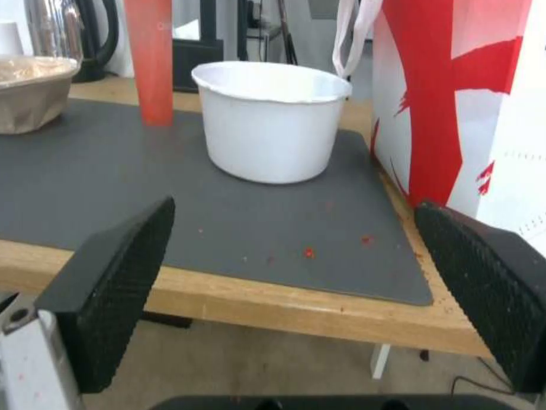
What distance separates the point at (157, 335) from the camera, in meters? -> approximately 1.180 m
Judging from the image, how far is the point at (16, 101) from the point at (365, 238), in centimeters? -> approximately 50.8 cm
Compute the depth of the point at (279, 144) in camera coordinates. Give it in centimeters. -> approximately 34.9 cm
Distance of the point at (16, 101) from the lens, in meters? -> approximately 0.416 m
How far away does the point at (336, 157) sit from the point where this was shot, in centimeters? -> approximately 47.7 cm
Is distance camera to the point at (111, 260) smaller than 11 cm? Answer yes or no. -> yes
